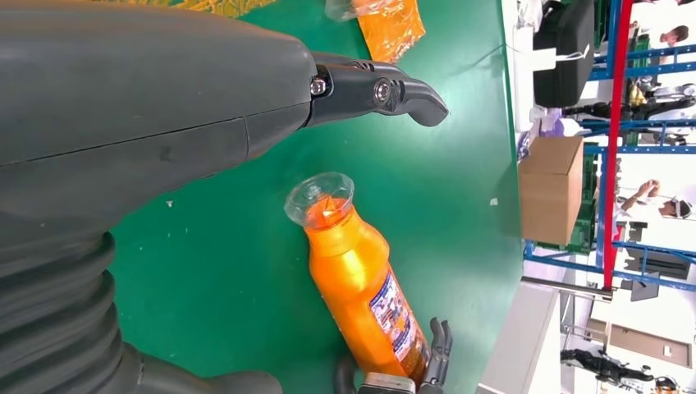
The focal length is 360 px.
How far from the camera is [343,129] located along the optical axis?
354 mm

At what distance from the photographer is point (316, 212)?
0.944 feet

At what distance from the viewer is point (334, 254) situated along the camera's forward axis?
301 millimetres

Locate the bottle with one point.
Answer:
[361,287]
